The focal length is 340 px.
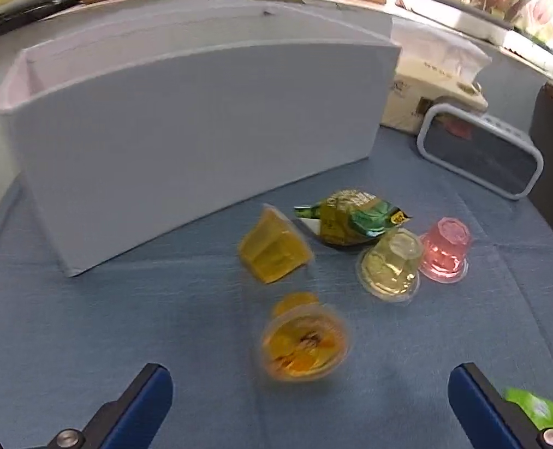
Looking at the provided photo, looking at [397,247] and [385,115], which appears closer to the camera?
[397,247]

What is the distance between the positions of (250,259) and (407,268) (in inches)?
3.77

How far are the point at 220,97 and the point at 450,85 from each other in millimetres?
282

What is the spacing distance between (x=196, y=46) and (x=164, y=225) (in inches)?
9.35

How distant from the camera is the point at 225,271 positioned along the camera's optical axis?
20.8cm

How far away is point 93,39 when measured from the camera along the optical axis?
264 mm

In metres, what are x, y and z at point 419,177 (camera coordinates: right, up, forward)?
(0.140, 0.050, 0.310)

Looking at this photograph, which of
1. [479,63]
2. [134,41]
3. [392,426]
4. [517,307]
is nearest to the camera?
[392,426]

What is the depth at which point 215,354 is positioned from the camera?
0.550 feet

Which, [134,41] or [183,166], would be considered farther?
[134,41]

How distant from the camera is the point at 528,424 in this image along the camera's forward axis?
2.26 inches

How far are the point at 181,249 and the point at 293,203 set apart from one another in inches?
3.69

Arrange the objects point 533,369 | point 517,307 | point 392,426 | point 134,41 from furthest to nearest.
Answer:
point 134,41
point 517,307
point 533,369
point 392,426

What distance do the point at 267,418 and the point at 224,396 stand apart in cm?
2.4

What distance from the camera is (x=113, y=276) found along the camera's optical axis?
0.198 metres

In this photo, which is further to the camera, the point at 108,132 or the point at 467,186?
the point at 467,186

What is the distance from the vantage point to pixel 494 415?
2.59 inches

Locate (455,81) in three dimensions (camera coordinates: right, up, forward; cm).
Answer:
(20.6, 18.0, 33.6)

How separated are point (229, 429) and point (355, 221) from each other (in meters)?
0.135

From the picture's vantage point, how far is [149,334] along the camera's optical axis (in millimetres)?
172

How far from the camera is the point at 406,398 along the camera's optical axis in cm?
15.4

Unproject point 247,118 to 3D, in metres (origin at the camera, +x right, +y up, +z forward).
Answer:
(-0.019, 0.068, 0.208)

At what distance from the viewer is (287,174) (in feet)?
0.884
